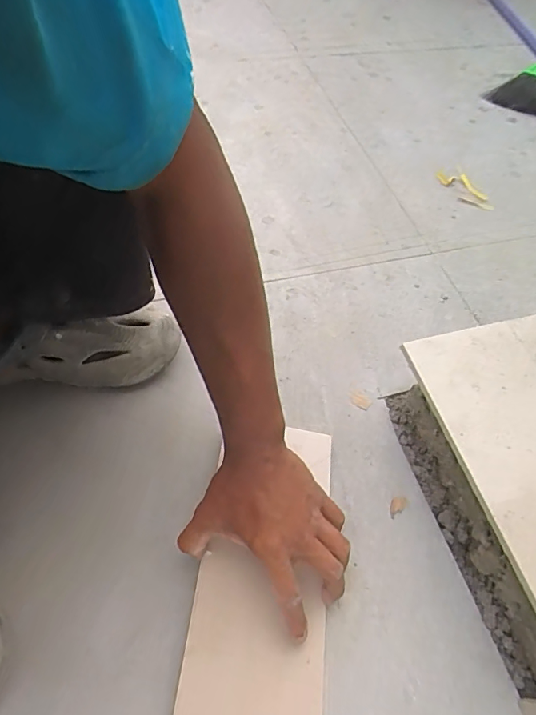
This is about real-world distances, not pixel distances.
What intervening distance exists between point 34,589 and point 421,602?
1.119 ft

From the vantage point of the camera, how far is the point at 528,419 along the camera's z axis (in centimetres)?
41.0

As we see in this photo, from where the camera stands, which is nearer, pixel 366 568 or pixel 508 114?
pixel 366 568

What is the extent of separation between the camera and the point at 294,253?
0.642 m

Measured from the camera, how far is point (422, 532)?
44.6 cm

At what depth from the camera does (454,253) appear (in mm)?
673

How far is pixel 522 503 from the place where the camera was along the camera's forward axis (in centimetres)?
36.7

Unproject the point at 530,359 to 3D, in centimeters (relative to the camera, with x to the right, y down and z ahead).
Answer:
(26.4, 0.2, 45.0)

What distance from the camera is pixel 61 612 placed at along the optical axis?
1.231 ft

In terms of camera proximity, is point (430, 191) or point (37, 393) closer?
point (37, 393)

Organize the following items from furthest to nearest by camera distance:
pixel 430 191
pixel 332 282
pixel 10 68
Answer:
1. pixel 430 191
2. pixel 332 282
3. pixel 10 68

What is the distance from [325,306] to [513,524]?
0.330m

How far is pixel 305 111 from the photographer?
85.8cm

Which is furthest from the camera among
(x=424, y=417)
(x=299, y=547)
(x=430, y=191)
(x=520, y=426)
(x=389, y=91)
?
(x=389, y=91)

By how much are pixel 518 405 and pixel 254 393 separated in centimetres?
25.9

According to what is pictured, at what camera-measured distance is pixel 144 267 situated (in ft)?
1.302

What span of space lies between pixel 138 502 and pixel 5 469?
134mm

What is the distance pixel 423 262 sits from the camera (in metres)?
0.655

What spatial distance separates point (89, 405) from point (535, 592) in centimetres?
43.7

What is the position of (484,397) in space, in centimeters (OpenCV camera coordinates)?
(20.4, 3.7, 42.3)

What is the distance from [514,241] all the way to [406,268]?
0.207 m

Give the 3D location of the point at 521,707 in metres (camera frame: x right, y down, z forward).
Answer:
(0.209, 0.289, 0.370)

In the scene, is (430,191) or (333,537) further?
(430,191)
